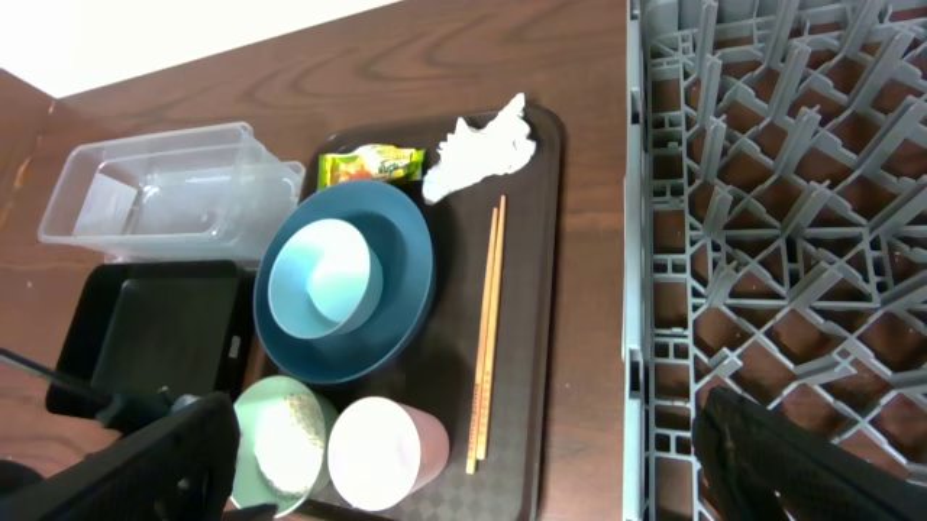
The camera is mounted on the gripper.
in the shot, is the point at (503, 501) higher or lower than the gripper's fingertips lower
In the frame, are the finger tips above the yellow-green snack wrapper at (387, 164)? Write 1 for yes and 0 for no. 0
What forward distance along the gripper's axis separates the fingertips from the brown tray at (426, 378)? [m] 0.277 meters
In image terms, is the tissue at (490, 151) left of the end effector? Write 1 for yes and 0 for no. 0
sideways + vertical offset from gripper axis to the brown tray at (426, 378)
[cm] left: 3.2 centimeters; down: 21.0 centimeters
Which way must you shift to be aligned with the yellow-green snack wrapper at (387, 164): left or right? left
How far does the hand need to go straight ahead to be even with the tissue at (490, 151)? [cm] 39.0 centimeters
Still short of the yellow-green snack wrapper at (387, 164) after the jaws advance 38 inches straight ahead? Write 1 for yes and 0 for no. 0
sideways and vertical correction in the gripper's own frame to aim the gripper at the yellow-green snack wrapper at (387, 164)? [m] left: 0.082 meters; down: 0.049 meters
